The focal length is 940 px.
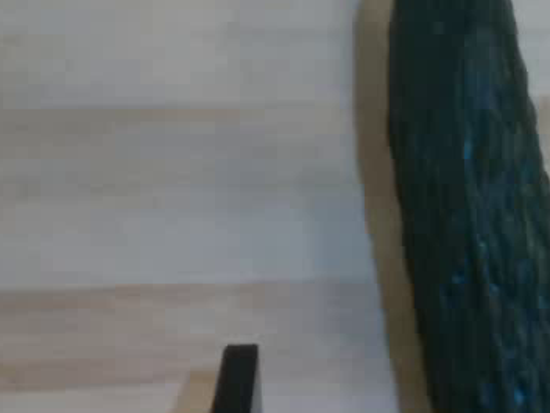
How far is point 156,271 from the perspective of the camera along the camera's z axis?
0.773ft

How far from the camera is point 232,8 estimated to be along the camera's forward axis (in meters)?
0.259

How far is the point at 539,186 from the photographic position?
0.694 feet

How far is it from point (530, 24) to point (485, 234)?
82 millimetres

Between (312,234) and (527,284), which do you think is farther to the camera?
(312,234)

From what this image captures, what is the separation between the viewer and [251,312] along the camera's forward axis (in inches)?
9.17

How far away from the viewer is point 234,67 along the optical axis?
254 millimetres

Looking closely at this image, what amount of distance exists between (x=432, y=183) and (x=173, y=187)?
0.068 meters

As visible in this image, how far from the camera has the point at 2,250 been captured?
236 mm

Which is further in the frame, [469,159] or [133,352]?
[133,352]

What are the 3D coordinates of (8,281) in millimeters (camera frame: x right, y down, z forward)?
(-65, 18, 234)

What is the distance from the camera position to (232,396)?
0.493 feet

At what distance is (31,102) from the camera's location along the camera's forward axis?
9.80 inches

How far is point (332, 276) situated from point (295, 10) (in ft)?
0.250

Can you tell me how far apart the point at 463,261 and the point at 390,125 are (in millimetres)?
40

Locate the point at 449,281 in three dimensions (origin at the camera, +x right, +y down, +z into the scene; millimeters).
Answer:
(39, 17, 209)

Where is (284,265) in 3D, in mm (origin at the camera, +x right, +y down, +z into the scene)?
(2, 15, 237)

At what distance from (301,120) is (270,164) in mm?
15

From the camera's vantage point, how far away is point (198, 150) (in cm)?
24.6

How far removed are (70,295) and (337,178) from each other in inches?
2.89

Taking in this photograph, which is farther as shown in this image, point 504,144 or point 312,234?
point 312,234
